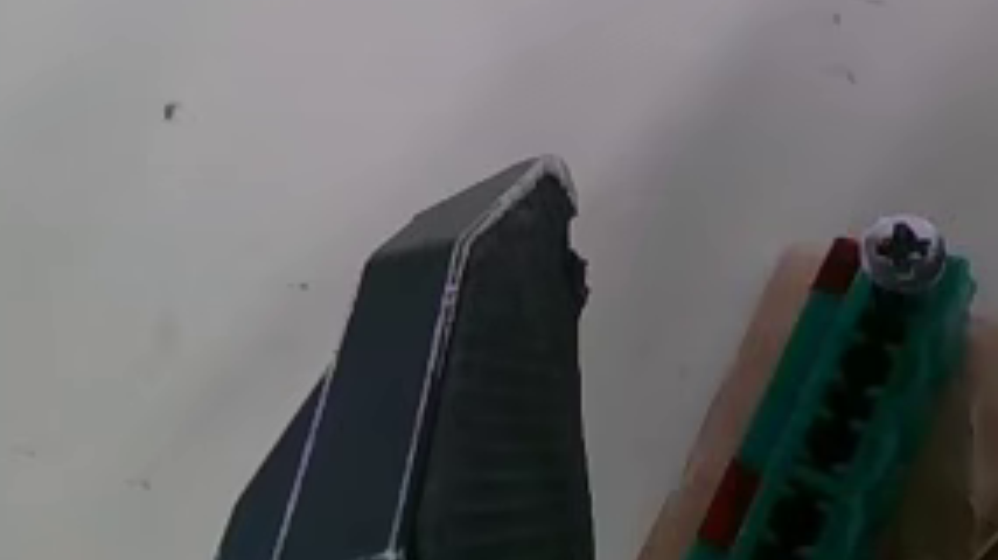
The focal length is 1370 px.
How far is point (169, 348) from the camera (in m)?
0.14
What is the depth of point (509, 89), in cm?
15.1
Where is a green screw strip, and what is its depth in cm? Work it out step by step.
Position in the image: (821, 470)
Edge pixels: (734, 459), (884, 526)
Size in the image = √((884 - 734)² + (526 - 459)²) = 164 px
True size ≈ 1.3 cm
Depth = focal length × true size / size in the image = 1370 × 1.3 / 164 = 10.9 cm
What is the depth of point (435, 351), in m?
0.08
